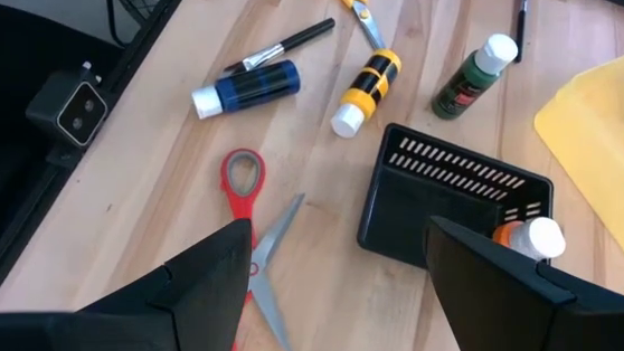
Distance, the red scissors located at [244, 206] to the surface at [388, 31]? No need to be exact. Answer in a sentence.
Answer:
The real-world distance between the red scissors located at [244, 206] and the surface at [388, 31] is approximately 262 millimetres.
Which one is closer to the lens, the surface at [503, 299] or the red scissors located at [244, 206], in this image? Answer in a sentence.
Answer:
Of the two, the surface at [503, 299] and the red scissors located at [244, 206], the one nearest the camera is the surface at [503, 299].
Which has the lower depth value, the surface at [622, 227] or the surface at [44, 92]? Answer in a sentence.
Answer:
Of the surface at [622, 227] and the surface at [44, 92], the lower depth value goes to the surface at [44, 92].
